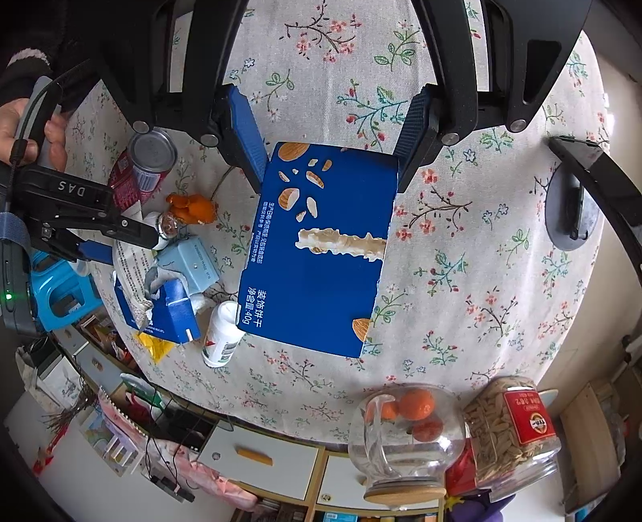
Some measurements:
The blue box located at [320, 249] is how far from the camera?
roughly 9.5cm

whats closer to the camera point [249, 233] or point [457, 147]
point [457, 147]

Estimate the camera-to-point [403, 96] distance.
roughly 13.4cm

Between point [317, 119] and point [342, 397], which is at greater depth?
point [342, 397]

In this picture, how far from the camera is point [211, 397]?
roughly 34.7cm

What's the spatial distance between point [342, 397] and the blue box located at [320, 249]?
roughly 24.6cm

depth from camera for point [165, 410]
roughly 71.6cm

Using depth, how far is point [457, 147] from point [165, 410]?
roughly 122.8cm

